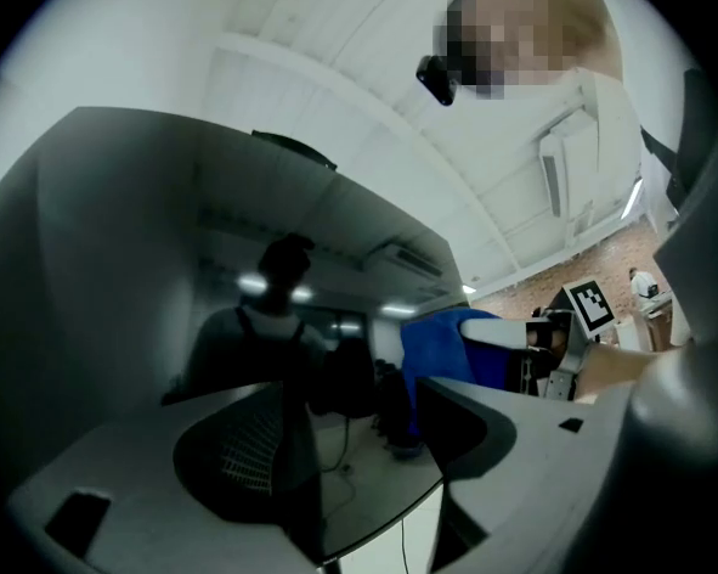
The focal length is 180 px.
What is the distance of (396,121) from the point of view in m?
1.055

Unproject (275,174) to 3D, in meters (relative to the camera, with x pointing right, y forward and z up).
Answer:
(-0.147, 0.280, 0.200)

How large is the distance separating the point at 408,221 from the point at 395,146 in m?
1.383

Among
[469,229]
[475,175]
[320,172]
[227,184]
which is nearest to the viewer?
[227,184]

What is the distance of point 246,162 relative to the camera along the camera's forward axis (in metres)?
0.250

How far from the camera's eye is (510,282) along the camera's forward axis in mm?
3777

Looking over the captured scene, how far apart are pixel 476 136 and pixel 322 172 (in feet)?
6.298

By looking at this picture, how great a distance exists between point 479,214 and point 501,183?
1.638ft

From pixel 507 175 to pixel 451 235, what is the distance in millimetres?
1178

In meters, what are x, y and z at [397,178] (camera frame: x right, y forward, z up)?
(0.404, 1.729, 1.127)

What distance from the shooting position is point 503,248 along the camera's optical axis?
2.892 meters

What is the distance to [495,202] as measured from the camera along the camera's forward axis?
206.7cm

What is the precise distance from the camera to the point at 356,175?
1665mm

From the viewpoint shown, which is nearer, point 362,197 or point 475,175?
point 362,197

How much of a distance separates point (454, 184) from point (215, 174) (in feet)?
6.603

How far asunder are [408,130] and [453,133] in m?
0.559

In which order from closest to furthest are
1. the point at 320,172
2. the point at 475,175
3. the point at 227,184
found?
the point at 227,184 < the point at 320,172 < the point at 475,175

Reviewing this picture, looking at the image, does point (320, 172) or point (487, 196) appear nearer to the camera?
point (320, 172)

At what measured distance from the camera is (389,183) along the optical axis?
178.0cm

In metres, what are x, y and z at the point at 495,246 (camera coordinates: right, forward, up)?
(2.531, 2.952, 0.764)

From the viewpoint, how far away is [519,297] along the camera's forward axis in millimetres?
3567

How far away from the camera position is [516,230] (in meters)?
2.580
